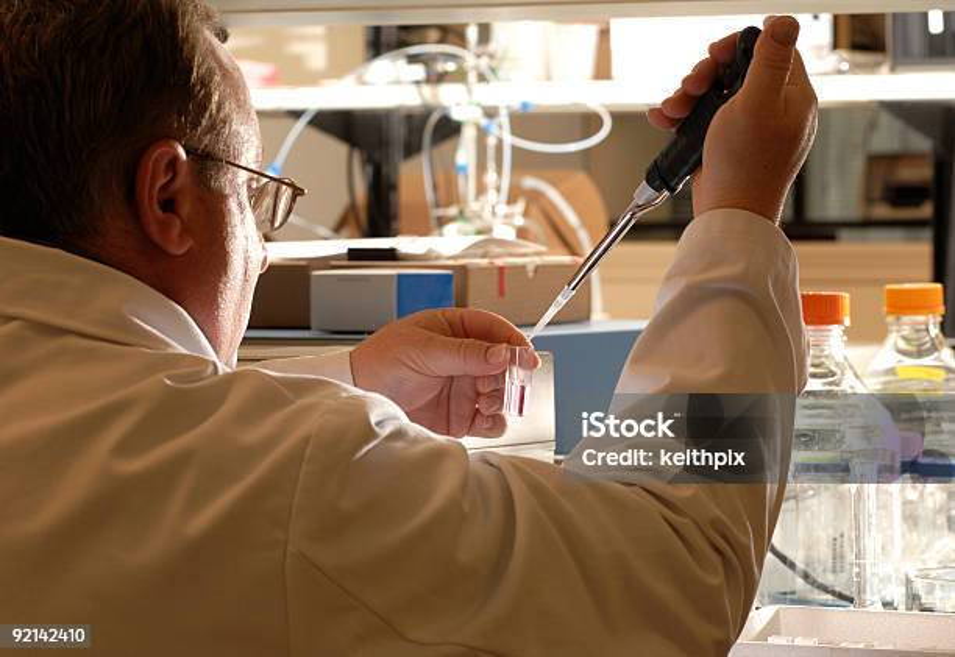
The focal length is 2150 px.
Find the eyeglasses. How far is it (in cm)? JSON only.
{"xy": [264, 194], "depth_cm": 164.7}
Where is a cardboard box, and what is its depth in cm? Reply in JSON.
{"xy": [472, 287], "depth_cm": 207.5}
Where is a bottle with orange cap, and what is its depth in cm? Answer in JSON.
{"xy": [829, 476], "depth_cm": 190.2}
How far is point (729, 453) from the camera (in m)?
1.45
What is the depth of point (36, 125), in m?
1.48
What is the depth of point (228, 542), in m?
1.36
